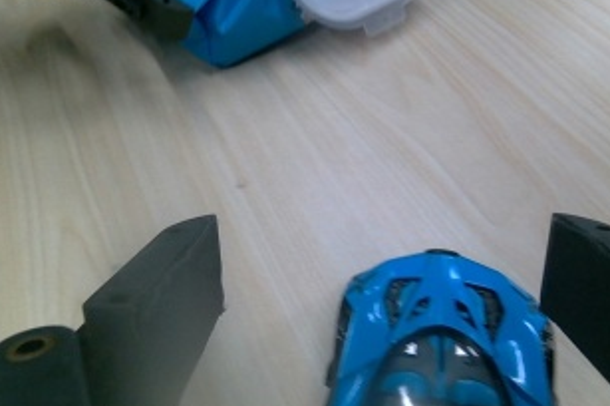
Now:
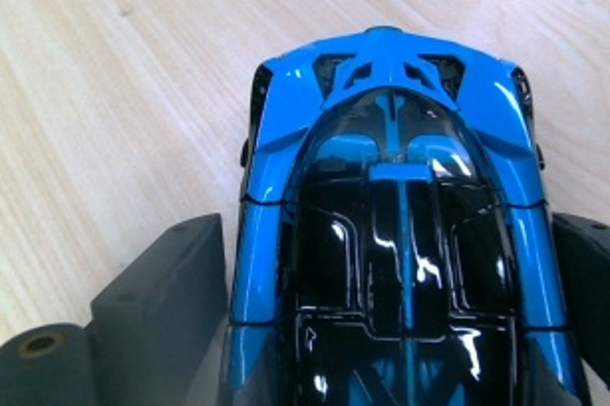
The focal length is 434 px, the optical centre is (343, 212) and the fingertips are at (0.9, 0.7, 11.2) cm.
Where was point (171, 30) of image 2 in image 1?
[275, 206]
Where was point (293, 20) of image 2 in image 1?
[371, 205]
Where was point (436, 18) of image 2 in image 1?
[490, 214]
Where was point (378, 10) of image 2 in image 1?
[442, 201]
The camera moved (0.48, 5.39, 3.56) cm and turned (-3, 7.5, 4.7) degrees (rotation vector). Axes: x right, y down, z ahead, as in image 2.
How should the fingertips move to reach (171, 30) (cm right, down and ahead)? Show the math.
Match in image 1: (275, 206)
Lens distortion: small
Without the rotation = (275, 206) rotated by (3, -7.5, -4.7) degrees = (214, 191)
Disparity in y = 191 - 30 = 161 px
Pixels from centre = 191 - 212 = -21 px
Depth = (focal length * move down - pixels from centre * move ahead) / disparity = (434 * 5.39 - (-21) * 3.56) / 161 = (2339.26 - (-74.76)) / 161 = 2414.02 / 161 = 15.0 cm
Right of the camera = (x - centre x) * depth / focal length = (171 - 343) * 15.0 / 434 = -5.9 cm
Down from the camera = (y - centre y) * depth / focal length = (30 - 212) * 15.0 / 434 = -6.3 cm
Offset = (right, down, depth) - fingertips = (-5.9, -6.3, 15.0) - (0.9, 0.7, 11.2) = (-6.8, -7.0, 3.8) cm
Between the fingers? no
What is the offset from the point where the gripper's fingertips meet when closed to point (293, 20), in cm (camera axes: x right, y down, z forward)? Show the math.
Match in image 1: (371, 205)
Lens distortion: small
Without the rotation = (371, 205) rotated by (3, -7.5, -4.7) degrees = (313, 182)
Disparity in y = 182 - 20 = 162 px
Pixels from centre = 182 - 212 = -30 px
Depth = (focal length * move down - pixels from centre * move ahead) / disparity = (434 * 5.39 - (-30) * 3.56) / 162 = (2339.26 - (-106.8)) / 162 = 2446.06 / 162 = 15.1 cm
Right of the camera = (x - centre x) * depth / focal length = (293 - 343) * 15.1 / 434 = -1.7 cm
Down from the camera = (y - centre y) * depth / focal length = (20 - 212) * 15.1 / 434 = -6.7 cm
Offset = (right, down, depth) - fingertips = (-1.7, -6.7, 15.1) - (0.9, 0.7, 11.2) = (-2.6, -7.4, 3.9) cm
Between the fingers? no
